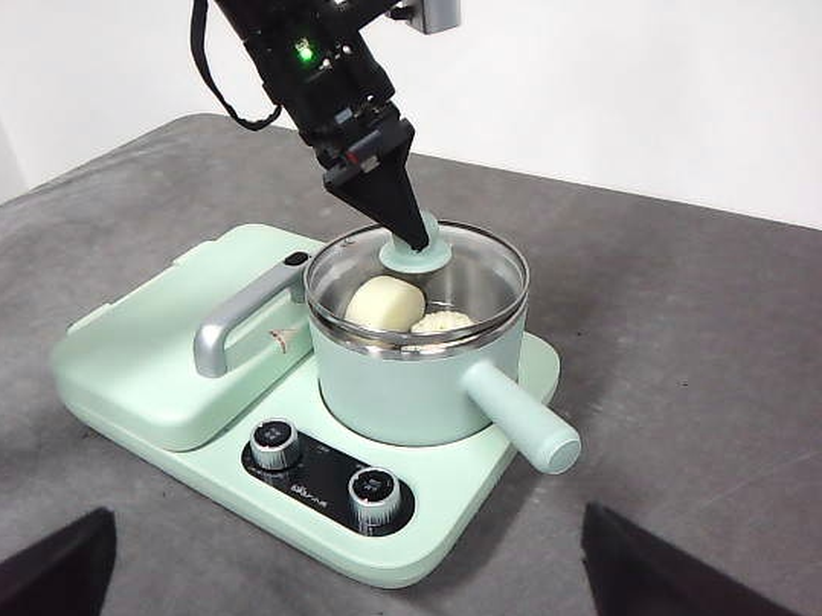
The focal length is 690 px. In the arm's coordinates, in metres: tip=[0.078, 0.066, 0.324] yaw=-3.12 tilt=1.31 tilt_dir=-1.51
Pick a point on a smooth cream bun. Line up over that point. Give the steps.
Smooth cream bun: pixel (383, 302)
Where the gripper would land: below the picture
Offset right in the picture ≈ 0.006 m
Offset up in the picture ≈ 0.343 m
Picture right, in the arm's axes = (cos(yaw), sin(yaw)) = (cos(-3.12), sin(-3.12)) = (-1.000, -0.022)
Picture up, in the arm's axes = (-sin(yaw), cos(yaw)) = (0.022, -1.000)
Move = offset right * picture right + offset up * picture up = 0.006 * (-1.000, -0.022) + 0.343 * (0.022, -1.000) = (0.002, -0.343) m
Goal = tip + move = (0.078, 0.066) + (0.002, -0.343) = (0.080, -0.277) m
Length of the move = sqrt(0.002^2 + (-0.343)^2) = 0.343 m
Lined up to begin with (within 0.02 m)? 0.343 >= 0.02, so no
